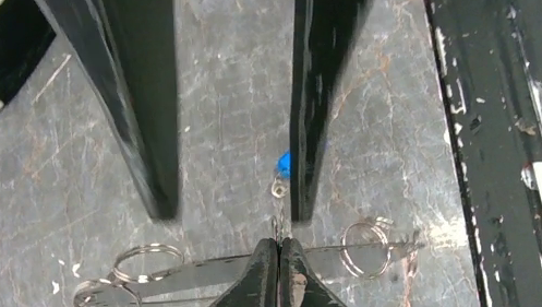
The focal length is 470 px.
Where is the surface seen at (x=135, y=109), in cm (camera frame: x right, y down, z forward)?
(-2.9, -0.9, 10.2)

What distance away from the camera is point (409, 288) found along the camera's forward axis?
32.7cm

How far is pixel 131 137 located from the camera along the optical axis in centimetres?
10.4

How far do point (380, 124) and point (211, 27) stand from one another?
0.20 meters

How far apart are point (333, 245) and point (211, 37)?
245mm

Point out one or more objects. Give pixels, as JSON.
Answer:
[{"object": "keyring", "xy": [188, 279]}]

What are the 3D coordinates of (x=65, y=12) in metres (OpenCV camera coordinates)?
(-0.038, -0.026, 0.090)

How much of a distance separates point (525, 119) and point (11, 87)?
0.50 meters

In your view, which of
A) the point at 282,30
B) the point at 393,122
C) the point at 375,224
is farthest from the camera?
the point at 282,30

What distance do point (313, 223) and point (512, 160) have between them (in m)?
0.15

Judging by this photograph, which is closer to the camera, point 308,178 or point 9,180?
point 308,178

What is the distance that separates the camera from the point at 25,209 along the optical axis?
0.46m

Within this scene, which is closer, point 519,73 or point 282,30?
point 519,73

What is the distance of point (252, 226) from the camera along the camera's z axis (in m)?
0.38

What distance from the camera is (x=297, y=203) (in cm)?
11.6

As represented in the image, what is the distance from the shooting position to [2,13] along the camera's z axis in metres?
0.48

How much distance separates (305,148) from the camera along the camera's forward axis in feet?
0.34

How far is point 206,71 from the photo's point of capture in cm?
46.2
